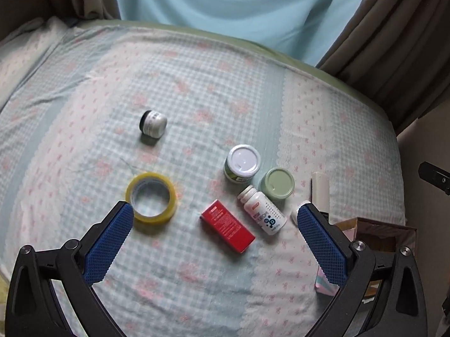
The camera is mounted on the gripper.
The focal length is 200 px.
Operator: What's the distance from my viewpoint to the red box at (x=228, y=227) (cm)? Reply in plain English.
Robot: The red box at (x=228, y=227) sits 32.4cm from the camera.
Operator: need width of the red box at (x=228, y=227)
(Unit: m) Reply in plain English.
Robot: The span of the red box at (x=228, y=227) from edge to edge is 0.042m.
